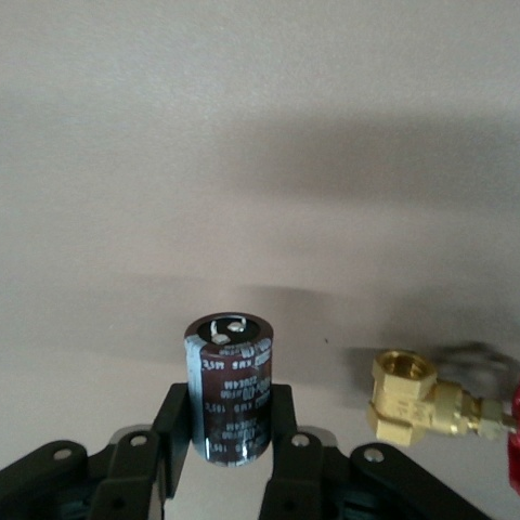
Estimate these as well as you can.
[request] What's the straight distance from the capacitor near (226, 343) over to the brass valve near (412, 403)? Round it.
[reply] Straight-line distance, the capacitor near (226, 343) to the brass valve near (412, 403): 9 cm.
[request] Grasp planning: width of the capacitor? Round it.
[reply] The physical width of the capacitor comes out to 3 cm.
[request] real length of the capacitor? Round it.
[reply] Physically, the capacitor is about 5 cm in length.
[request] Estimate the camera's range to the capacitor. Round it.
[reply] The capacitor appears at a camera distance of 13 cm.
